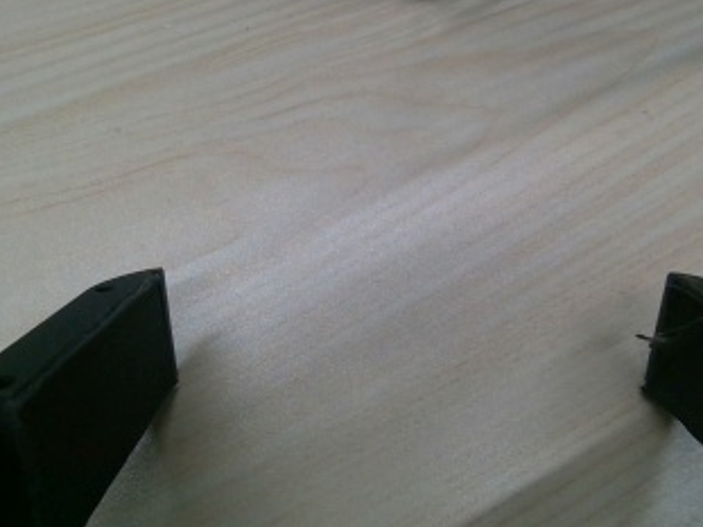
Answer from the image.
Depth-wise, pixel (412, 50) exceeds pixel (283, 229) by 2.4 cm.
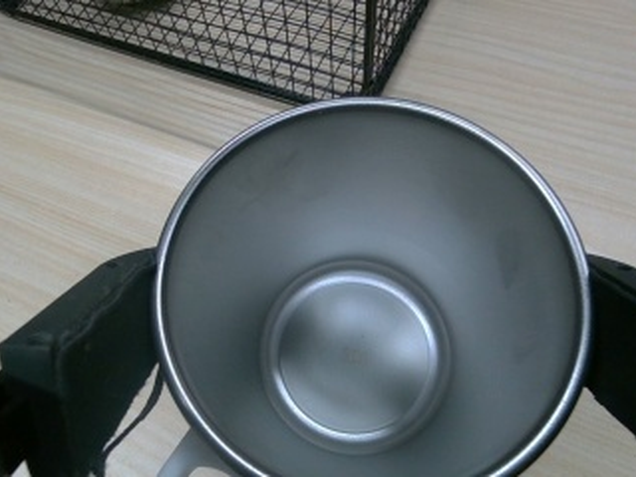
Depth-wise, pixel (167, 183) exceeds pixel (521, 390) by 16.6 cm.
